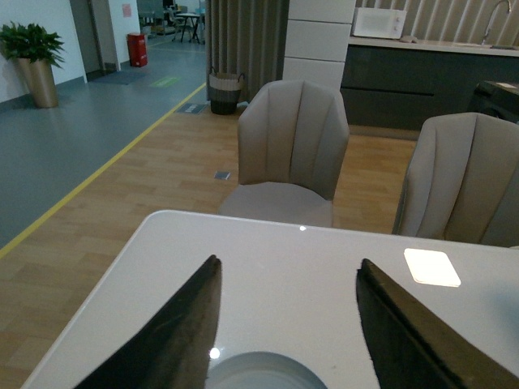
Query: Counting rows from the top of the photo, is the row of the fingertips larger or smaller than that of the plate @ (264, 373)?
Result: Smaller.
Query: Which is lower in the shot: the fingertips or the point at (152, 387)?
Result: The point at (152, 387).
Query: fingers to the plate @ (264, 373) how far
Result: Approximately 40.7 centimetres.
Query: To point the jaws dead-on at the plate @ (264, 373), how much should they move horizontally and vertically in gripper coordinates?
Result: Left by 0.1 centimetres; down by 36.1 centimetres.
